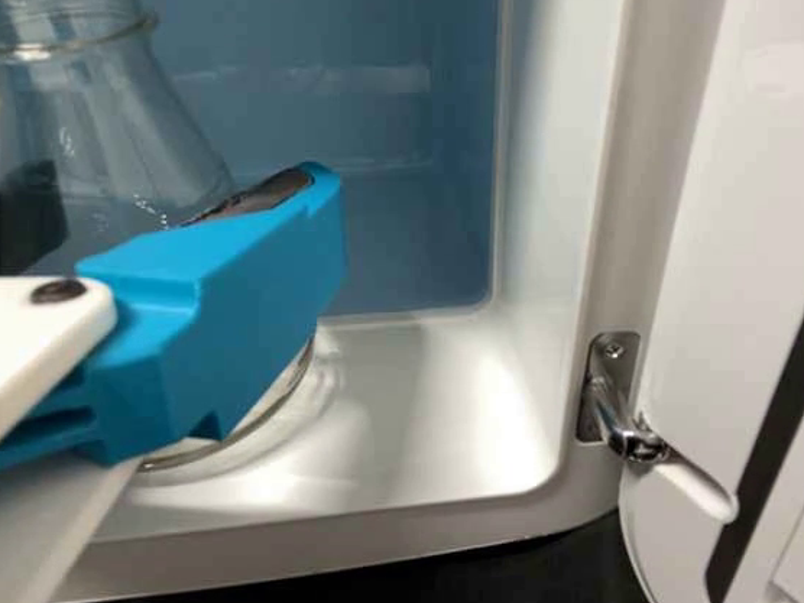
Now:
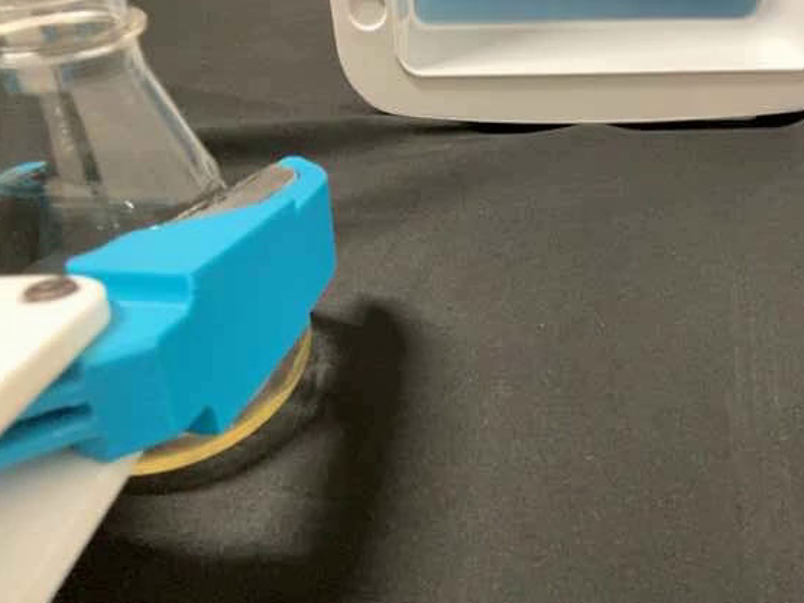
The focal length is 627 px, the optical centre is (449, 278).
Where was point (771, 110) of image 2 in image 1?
[492, 542]
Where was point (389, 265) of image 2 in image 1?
out of view
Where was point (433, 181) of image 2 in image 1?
out of view
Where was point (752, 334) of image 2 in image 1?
out of view
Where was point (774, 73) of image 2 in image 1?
[479, 498]
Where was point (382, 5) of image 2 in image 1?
out of view
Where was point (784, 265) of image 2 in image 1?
out of view
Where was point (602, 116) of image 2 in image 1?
[189, 580]
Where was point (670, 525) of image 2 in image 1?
out of view
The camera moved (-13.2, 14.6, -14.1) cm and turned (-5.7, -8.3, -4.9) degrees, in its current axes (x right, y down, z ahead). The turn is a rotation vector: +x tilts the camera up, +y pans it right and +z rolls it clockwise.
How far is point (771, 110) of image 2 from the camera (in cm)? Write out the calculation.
In image 1: (492, 542)
Lens distortion: small
Without the rotation = (492, 542) rotated by (5.7, 8.3, 4.9) degrees = (562, 482)
Disparity in y = 482 - 110 = 372 px
Pixels from centre = 482 - 278 = 204 px
Depth = (focal length * move down - pixels from centre * move ahead) / disparity = (627 * 14.6 - 204 * (-14.1)) / 372 = (9154.2 - (-2876.4)) / 372 = 12030.6 / 372 = 32.3 cm
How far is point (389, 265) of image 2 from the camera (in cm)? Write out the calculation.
In image 1: out of view, so can't triangulate
Depth by eye ≈ 24.2 cm
